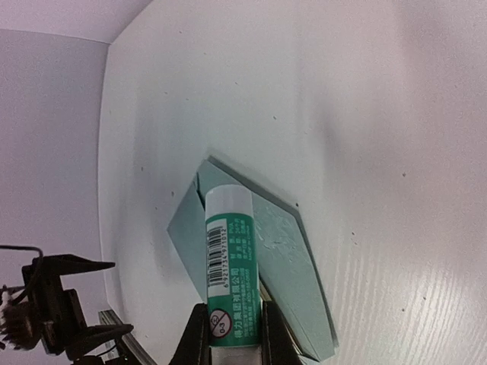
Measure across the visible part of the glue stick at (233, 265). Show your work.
True size ≈ 1.7 cm
Endpoints: (207, 267), (257, 264)
Apparent size = √((257 − 207)² + (267 − 264)²) = 50 px
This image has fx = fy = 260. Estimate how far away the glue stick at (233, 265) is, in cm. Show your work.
Depth = focal length × true size ÷ apparent size = 260 × 1.7 ÷ 50 = 8.8 cm
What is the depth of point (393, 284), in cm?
14.5
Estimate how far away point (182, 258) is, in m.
0.32
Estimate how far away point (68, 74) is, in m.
0.52
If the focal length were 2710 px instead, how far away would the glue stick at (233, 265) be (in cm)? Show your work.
Depth = focal length × true size ÷ apparent size = 2710 × 1.7 ÷ 50 = 92.1 cm
